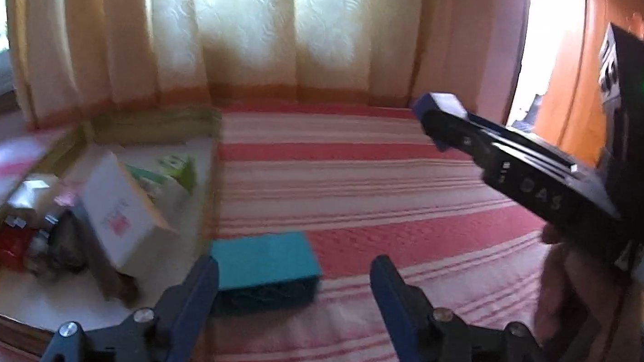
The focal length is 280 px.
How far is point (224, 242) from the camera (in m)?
0.167
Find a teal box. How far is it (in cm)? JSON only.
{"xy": [265, 272], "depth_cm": 15.2}
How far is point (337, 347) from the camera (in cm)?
14.3
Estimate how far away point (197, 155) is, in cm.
30.3
